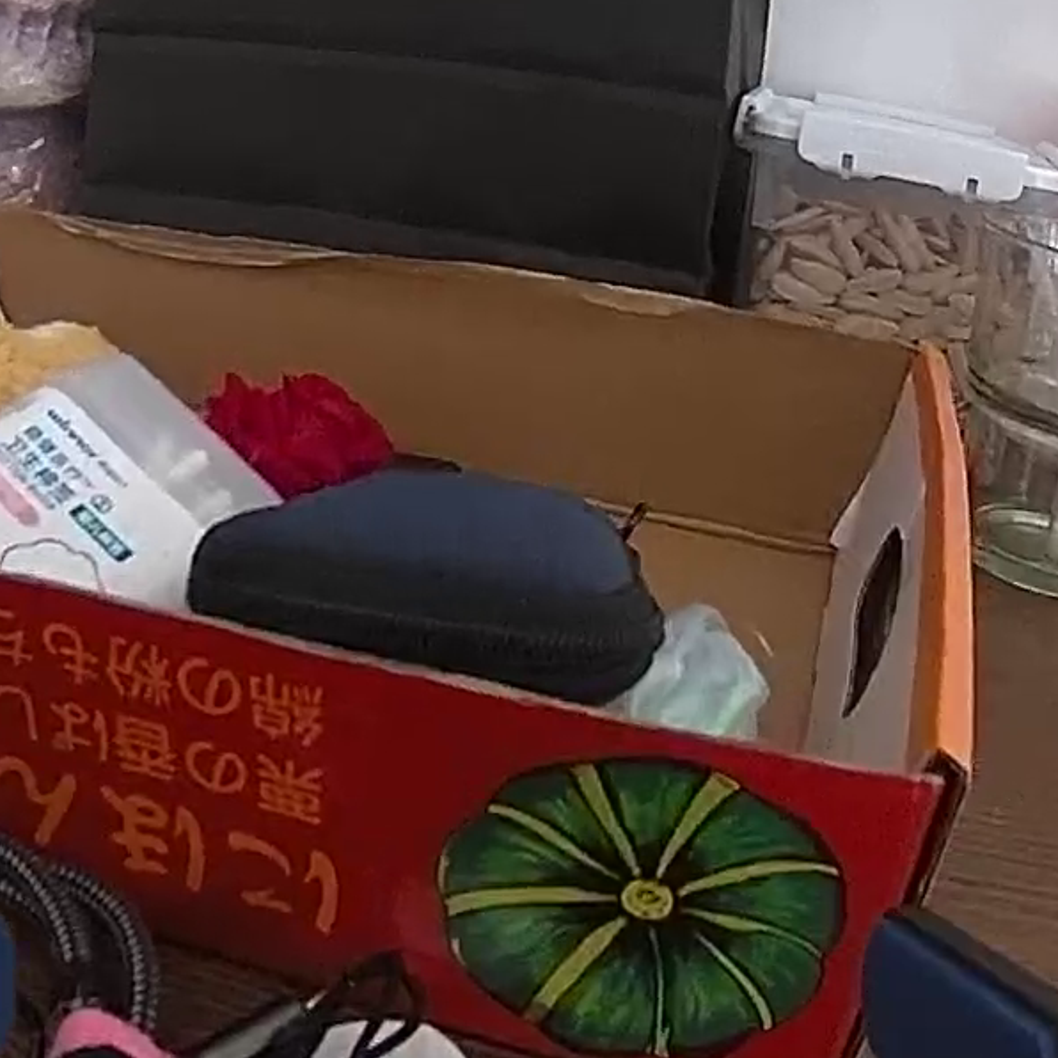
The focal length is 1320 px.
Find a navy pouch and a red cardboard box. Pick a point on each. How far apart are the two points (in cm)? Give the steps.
Navy pouch: pixel (426, 567), depth ≈ 19.1 cm
Red cardboard box: pixel (595, 888), depth ≈ 18.7 cm
Offset across the image ≈ 5.2 cm
Depth offset = 19.1 − 18.7 = 0.4 cm
Total distance = √(offset across the image² + depth offset²) = √(5.2² + 0.4²) = 5.2 cm
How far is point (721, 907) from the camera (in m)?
0.182
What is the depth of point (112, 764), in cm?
20.6
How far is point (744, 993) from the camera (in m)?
0.188
